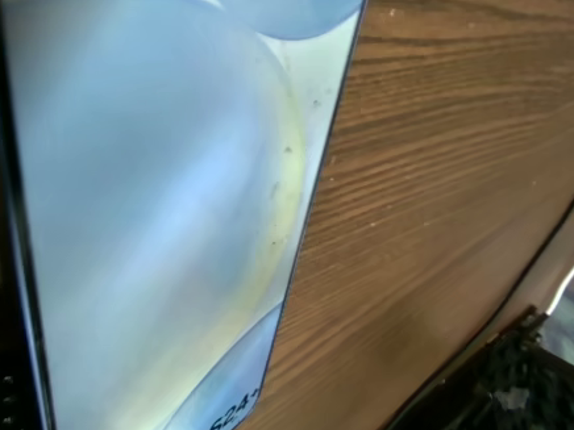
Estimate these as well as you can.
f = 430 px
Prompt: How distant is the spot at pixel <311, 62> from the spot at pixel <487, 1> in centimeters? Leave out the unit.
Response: 8.1

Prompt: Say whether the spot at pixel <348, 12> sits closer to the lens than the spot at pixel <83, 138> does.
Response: no

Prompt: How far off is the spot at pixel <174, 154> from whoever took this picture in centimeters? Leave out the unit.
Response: 7.3

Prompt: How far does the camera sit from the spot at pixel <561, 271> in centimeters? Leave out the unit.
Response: 50.6

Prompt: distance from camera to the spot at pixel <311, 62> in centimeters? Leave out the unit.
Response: 8.7

